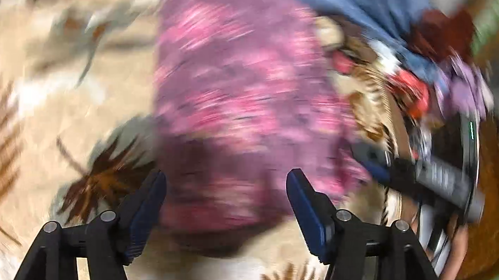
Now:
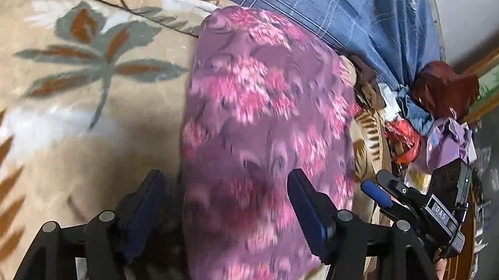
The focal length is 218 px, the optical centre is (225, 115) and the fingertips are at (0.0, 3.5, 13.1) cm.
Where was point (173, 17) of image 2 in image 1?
[145, 6]
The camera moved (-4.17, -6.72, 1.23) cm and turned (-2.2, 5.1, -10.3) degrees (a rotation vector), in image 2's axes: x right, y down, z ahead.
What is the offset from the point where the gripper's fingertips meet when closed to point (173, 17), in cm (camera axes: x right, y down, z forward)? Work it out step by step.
In image 1: (145, 6)
Lens distortion: too large to triangulate
Estimated depth ≈ 23.8 cm
Right of the camera ≈ -6.2 cm
Down from the camera ≈ -11.8 cm
From the fingertips = (right, down, depth) − fingertips = (-6.2, -11.8, 23.8) − (0.0, 3.5, 13.1) = (-6.2, -15.3, 10.7) cm
Would closing now pinch that exact spot? no
